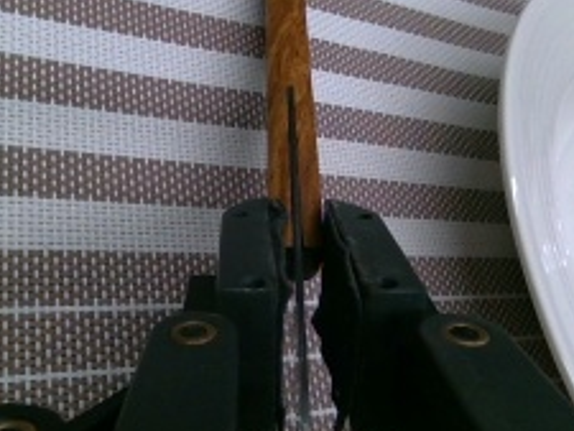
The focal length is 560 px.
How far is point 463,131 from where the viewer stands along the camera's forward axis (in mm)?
187

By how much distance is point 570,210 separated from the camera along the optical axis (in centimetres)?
18.5

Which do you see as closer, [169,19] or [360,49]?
[169,19]

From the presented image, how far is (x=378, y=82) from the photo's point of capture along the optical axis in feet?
0.57

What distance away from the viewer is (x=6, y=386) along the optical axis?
0.10 metres

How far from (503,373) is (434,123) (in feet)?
0.42

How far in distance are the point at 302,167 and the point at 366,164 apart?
0.05 meters

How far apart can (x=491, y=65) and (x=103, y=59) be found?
0.469ft

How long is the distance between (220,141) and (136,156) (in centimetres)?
2.3

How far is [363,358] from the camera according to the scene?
7.9 cm

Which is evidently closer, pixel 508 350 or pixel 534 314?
pixel 508 350

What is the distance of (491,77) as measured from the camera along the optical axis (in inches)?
8.08

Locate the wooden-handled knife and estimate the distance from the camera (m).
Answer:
[292, 80], 0.125 m

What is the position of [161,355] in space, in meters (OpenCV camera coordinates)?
(-0.015, 0.017, 0.065)

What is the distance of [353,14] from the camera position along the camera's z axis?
0.592 ft

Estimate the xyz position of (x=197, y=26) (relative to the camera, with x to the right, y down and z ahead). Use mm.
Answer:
(-24, -51, 148)

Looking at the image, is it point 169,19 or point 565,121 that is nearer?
point 169,19

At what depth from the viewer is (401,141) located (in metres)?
0.17
